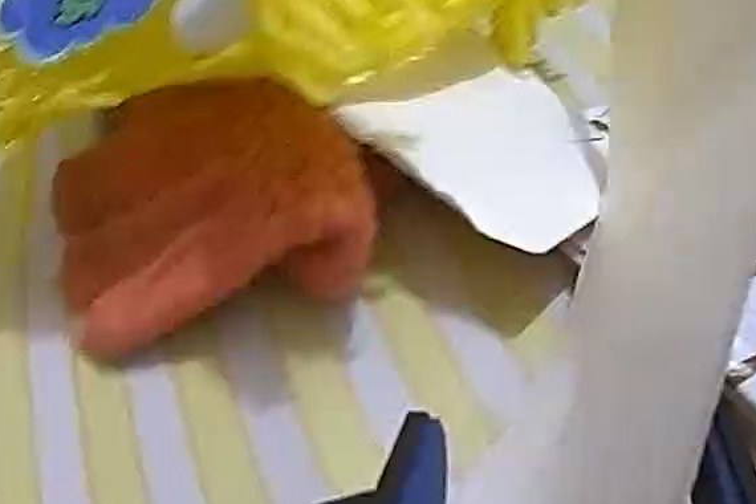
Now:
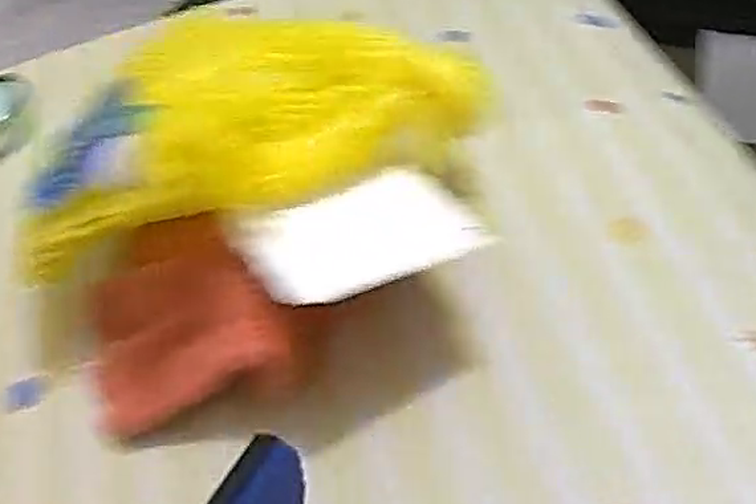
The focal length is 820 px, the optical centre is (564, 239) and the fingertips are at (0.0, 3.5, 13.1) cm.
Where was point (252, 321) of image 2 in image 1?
[296, 192]
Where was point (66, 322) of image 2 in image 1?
[21, 215]
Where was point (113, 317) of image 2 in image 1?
[86, 201]
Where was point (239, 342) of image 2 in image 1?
[279, 220]
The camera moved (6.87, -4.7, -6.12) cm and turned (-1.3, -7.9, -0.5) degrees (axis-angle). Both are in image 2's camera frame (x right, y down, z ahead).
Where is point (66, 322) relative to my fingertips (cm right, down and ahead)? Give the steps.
Same point in image 1: (21, 215)
Lens distortion: too large to triangulate
Estimated depth ≈ 29.4 cm
Right of the camera ≈ -20.7 cm
Down from the camera ≈ 3.5 cm
From the fingertips = (right, down, depth) - fingertips = (-20.7, 3.5, 29.4) - (0.0, 3.5, 13.1) = (-20.7, 0.0, 16.3) cm
Is that point where the fingertips would close? no
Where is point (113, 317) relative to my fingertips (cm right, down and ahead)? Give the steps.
Same point in image 1: (86, 201)
Lens distortion: too large to triangulate
Estimated depth ≈ 28.1 cm
Right of the camera ≈ -17.4 cm
Down from the camera ≈ 3.0 cm
From the fingertips = (right, down, depth) - fingertips = (-17.4, 3.0, 28.1) - (0.0, 3.5, 13.1) = (-17.4, -0.5, 15.0) cm
Is that point where the fingertips would close? no
